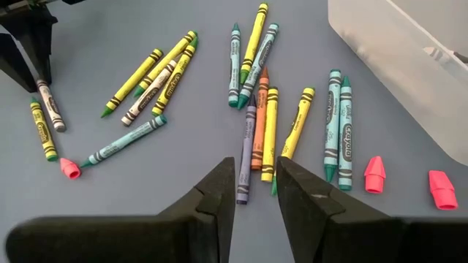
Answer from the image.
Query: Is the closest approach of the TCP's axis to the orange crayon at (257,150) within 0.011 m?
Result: nope
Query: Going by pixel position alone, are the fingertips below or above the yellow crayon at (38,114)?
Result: below
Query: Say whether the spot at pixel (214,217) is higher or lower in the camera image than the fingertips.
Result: lower
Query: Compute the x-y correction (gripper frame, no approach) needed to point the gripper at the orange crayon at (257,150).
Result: 0.8 cm to the right, 2.4 cm down
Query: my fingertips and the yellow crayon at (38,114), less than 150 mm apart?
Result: nope
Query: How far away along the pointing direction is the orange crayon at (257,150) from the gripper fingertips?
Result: approx. 7.3 cm
